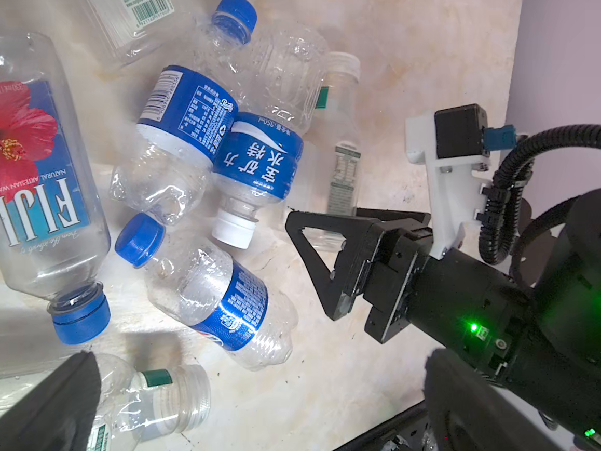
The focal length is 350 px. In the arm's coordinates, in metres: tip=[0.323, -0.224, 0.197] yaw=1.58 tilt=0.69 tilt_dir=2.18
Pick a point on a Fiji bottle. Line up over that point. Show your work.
Fiji bottle: pixel (13, 169)
Where the gripper would land: (105, 229)
Offset right in the picture ≈ -0.052 m
Offset up in the picture ≈ 0.045 m
Picture right, in the arm's axes = (cos(yaw), sin(yaw)) = (cos(1.58), sin(1.58)) = (-0.009, 1.000)
Picture up, in the arm's axes = (-sin(yaw), cos(yaw)) = (-1.000, -0.009)
Move = offset right * picture right + offset up * picture up = -0.052 * (-0.009, 1.000) + 0.045 * (-1.000, -0.009) = (-0.045, -0.052) m
Goal = tip + move = (0.323, -0.224) + (-0.045, -0.052) = (0.278, -0.276) m
Length of the move = sqrt((-0.045)^2 + (-0.052)^2) = 0.069 m
Lined up already (within 0.02 m)? 0.069 >= 0.02, so no
